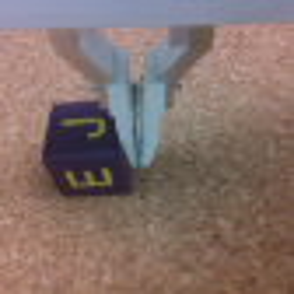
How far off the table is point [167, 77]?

~32 millimetres.

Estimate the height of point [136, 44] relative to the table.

~0 millimetres.

